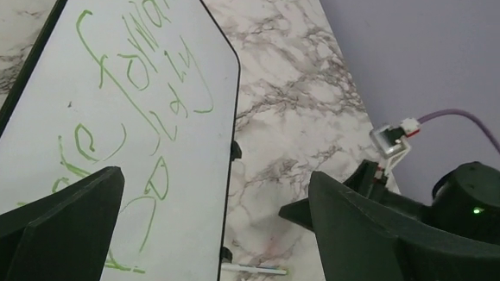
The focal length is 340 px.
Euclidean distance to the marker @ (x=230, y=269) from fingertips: 35cm
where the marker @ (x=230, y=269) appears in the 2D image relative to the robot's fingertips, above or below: below
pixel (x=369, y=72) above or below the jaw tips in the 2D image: above
